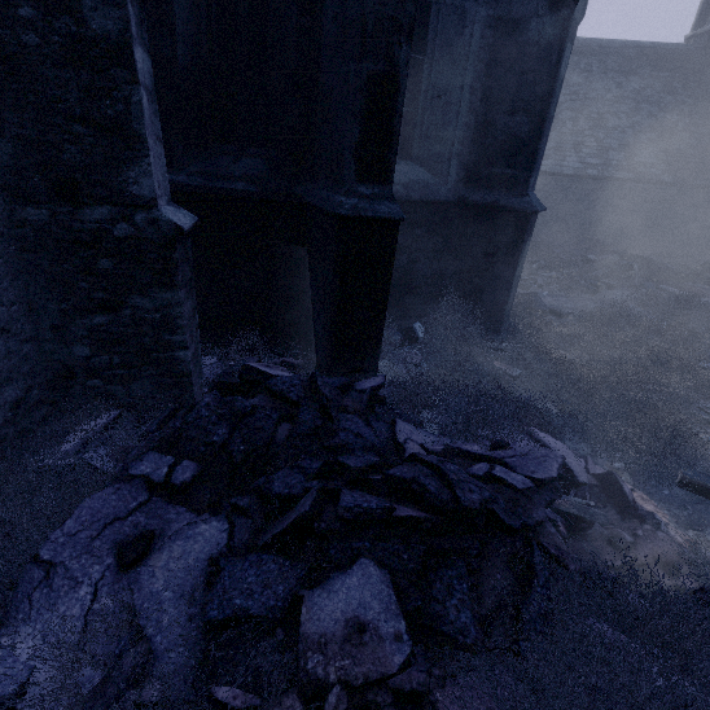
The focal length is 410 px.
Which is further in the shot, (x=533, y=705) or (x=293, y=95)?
(x=293, y=95)

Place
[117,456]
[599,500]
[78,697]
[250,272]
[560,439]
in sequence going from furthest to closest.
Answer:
[250,272], [560,439], [599,500], [117,456], [78,697]

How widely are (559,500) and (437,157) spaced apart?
4.91 meters

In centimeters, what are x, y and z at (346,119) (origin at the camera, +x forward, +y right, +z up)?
(394, -9, 230)

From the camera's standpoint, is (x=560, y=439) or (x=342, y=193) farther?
(x=560, y=439)

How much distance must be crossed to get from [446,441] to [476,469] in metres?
0.78

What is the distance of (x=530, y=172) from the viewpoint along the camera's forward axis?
6017 millimetres

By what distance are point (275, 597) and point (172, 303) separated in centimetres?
259

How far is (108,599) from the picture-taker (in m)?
2.48

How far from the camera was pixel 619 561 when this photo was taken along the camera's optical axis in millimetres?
3275

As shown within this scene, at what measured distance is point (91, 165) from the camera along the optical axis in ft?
10.1

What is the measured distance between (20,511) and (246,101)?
4999 mm

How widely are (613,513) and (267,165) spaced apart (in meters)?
5.42

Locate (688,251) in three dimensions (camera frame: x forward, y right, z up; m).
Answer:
(15.19, 11.89, 3.73)

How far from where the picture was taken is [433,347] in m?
6.22

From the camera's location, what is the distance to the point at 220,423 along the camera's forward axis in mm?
3436

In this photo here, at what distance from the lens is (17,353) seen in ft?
11.2

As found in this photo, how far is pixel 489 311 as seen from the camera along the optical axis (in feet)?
22.6

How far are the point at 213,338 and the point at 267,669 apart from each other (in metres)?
4.07

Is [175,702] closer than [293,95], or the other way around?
[175,702]

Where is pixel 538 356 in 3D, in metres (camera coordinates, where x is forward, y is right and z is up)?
(6.13, 2.64, -0.01)

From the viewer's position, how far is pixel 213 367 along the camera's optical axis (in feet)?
17.3

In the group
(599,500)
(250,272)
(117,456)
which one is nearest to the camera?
(117,456)
